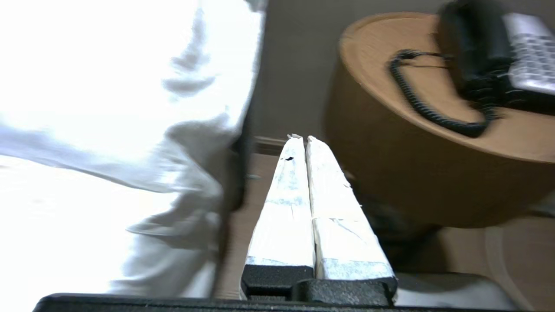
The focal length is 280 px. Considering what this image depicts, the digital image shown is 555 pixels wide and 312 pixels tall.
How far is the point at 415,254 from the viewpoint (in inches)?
35.51

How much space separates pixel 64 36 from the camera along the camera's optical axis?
0.847ft

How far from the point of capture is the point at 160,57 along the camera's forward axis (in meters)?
0.276

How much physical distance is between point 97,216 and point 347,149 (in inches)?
14.10

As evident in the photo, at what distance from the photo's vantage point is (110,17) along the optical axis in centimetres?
27.8

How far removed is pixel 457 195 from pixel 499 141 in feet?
0.282

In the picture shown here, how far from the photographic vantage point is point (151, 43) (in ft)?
0.913

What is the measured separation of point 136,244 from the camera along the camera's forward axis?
0.824 feet

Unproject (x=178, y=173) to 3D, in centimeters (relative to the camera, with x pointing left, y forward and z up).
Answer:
(9.8, 27.3, -1.0)

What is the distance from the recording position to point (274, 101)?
91.8 centimetres

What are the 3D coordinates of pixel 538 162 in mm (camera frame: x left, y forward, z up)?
(-291, 320, 2)

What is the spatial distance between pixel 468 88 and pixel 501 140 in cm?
8.4

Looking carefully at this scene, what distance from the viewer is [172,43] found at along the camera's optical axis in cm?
29.1

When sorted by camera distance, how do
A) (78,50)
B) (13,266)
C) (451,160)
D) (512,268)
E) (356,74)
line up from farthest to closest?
(512,268)
(356,74)
(451,160)
(78,50)
(13,266)

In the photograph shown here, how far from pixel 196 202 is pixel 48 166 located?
138mm

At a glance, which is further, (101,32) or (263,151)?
(263,151)

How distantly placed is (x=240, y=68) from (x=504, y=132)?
0.352m

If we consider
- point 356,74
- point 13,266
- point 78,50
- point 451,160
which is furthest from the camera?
point 356,74

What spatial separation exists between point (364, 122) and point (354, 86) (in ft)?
0.174

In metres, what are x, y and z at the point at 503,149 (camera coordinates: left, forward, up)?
(-0.257, 0.325, 0.016)

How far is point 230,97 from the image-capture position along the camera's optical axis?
378mm

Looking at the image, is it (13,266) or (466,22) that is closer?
(13,266)
